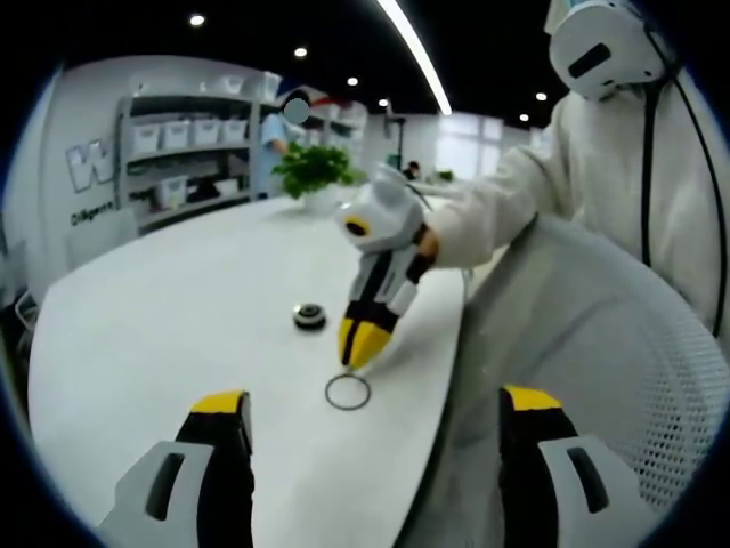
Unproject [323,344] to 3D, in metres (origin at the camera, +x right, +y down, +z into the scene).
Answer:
(-0.056, 0.076, 0.278)

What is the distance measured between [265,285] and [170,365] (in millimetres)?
220

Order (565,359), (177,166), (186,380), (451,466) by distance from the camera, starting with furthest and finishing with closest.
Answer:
(177,166) > (186,380) > (451,466) > (565,359)

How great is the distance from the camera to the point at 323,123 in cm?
320.4

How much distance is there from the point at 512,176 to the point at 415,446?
34.8cm

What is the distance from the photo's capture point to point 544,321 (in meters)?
0.18

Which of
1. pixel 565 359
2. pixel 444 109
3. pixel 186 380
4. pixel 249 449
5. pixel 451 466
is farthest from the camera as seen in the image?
pixel 444 109

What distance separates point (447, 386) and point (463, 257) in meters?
0.15

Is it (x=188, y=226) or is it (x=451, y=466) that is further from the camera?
(x=188, y=226)

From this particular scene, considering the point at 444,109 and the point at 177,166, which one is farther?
the point at 444,109

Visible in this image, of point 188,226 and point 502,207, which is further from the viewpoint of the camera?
point 188,226

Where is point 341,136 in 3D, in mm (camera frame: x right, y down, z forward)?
(-536, -2617, 3857)

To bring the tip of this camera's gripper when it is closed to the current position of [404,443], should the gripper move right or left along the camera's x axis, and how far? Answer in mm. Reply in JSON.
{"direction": "right", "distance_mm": 24}

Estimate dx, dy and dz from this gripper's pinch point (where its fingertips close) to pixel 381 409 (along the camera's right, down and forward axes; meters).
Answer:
(0.006, 0.060, 0.087)

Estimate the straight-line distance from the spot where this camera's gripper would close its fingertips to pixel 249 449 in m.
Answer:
0.07

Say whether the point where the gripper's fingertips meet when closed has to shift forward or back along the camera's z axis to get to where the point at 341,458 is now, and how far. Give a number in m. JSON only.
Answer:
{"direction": "forward", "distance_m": 0.039}

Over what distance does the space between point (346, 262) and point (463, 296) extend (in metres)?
0.25

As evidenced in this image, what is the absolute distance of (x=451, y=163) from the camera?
4518 millimetres

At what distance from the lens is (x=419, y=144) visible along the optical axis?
181.36 inches

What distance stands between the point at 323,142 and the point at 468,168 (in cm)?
299.4

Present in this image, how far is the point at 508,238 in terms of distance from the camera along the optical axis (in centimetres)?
29.8

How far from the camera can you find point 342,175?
885mm

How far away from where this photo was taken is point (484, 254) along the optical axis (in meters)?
0.29

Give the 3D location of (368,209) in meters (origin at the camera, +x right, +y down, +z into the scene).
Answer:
(-0.002, -0.065, 0.217)

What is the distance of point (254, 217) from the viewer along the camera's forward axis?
88.3cm

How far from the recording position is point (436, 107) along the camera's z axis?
4.22 meters

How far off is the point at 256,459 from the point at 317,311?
0.648 ft
